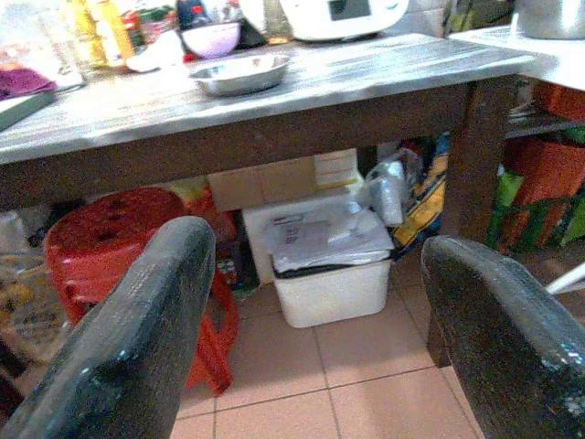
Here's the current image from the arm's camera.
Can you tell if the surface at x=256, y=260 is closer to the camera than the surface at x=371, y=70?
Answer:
No.
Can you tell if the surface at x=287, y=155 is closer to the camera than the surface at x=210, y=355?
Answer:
Yes.
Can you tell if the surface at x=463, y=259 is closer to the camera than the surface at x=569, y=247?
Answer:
Yes.
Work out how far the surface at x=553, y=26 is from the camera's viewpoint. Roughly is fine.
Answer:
Approximately 581 millimetres.
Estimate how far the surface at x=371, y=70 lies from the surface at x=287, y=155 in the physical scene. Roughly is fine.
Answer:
Approximately 178 millimetres.
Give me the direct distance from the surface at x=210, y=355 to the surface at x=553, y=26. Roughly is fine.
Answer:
Approximately 930 millimetres.
